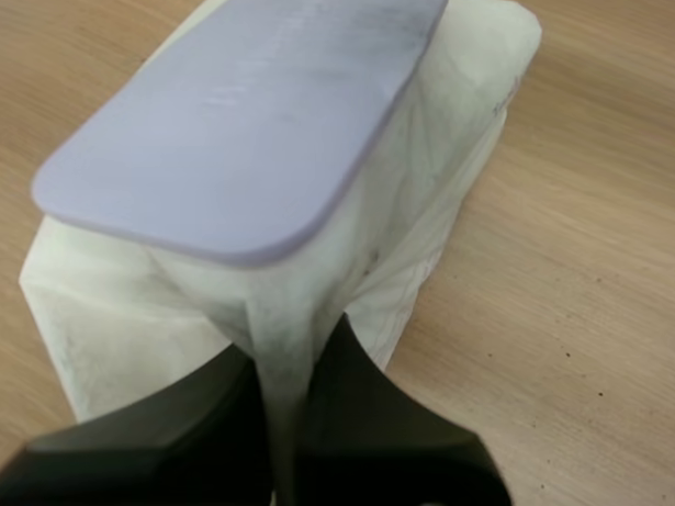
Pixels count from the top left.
quick check: the surface at (520, 156) or the surface at (224, 393) closer to cam?
A) the surface at (520, 156)
B) the surface at (224, 393)

B

Work out how far the surface at (608, 128) is from the camera's viewpoint.
A) 3.2 cm
B) 20.1 cm
C) 10.9 cm
D) 5.9 cm

B

am i right that the surface at (205, 66) is further from camera than the surface at (431, 385)
A) No
B) Yes

A

What distance separates the surface at (204, 78) from the camera?
A) 10.3 cm
B) 27.3 cm
C) 44.5 cm
D) 16.8 cm

A

What's the depth of the surface at (472, 295) in this frame?
A) 28.3 cm
B) 16.8 cm
C) 47.5 cm

B

